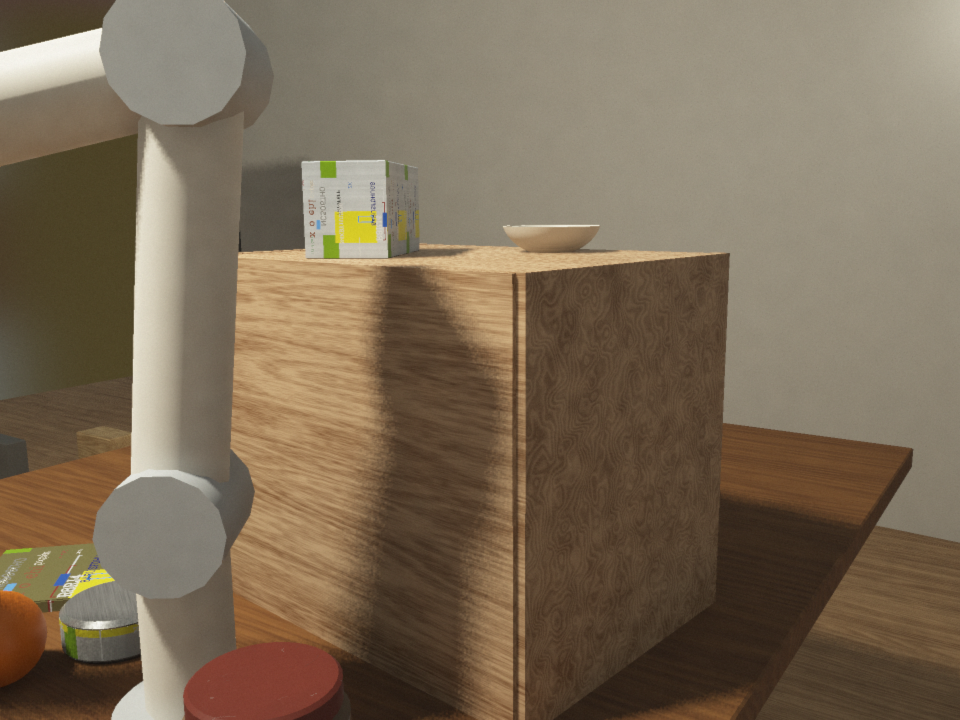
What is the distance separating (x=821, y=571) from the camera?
81.4 centimetres

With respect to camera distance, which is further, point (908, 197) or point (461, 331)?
point (908, 197)

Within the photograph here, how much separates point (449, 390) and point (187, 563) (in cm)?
18.8

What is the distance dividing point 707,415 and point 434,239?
316.9 centimetres

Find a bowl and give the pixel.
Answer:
(551, 237)

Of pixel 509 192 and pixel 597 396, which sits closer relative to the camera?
pixel 597 396

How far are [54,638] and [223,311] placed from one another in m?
0.38

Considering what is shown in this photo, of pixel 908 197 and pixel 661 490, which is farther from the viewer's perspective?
pixel 908 197

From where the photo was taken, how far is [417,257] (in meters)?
0.68

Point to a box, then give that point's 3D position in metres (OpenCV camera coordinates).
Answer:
(360, 209), at (-0.092, -0.116, 0.664)

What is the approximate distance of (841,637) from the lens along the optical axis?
2.07m

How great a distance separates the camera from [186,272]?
0.48 meters

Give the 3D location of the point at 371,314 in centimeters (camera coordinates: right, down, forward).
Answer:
(-7.6, -3.2, 60.0)

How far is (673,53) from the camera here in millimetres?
2993

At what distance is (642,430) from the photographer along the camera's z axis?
628 mm

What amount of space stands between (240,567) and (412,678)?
22.1cm

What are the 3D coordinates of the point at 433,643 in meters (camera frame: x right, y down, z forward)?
(-0.033, 0.198, 0.603)

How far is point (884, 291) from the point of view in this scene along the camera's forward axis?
8.786 feet

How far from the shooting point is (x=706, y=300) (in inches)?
26.77
